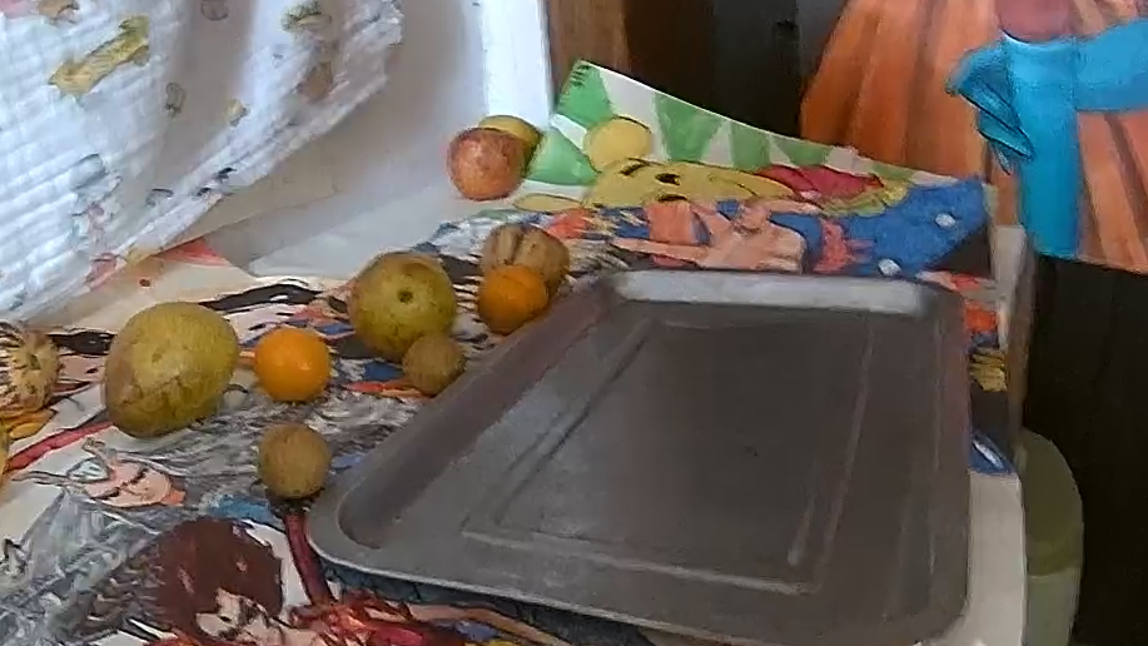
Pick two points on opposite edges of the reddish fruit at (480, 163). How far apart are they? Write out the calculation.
Real span ≈ 6.3 cm
Opposite edges: (447, 163), (523, 163)
Span in pixels = 523 - 447 = 76 px
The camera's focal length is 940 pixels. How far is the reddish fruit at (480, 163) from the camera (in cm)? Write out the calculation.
Depth = focal length · real span / span in pixels = 940 · 6.3 / 76 = 77.9 cm
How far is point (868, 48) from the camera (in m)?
0.80
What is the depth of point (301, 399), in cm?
41.6
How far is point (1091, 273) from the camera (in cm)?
76.3
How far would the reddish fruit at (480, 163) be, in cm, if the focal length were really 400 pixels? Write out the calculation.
Depth = focal length · real span / span in pixels = 400 · 6.3 / 76 = 33.2 cm
